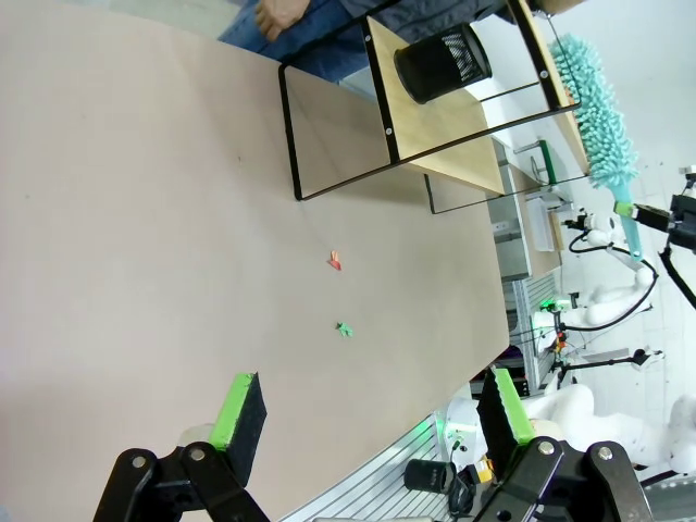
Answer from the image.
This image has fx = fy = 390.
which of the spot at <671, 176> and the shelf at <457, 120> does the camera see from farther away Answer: Looks like the spot at <671, 176>.
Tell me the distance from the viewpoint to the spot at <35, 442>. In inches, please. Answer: Depth: 9 in.
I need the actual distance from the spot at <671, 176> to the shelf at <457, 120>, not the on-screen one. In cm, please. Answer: roughly 342 cm
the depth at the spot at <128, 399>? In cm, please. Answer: 30 cm or so.
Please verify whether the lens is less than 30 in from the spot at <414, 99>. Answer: Yes.
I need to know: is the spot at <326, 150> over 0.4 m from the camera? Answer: Yes.
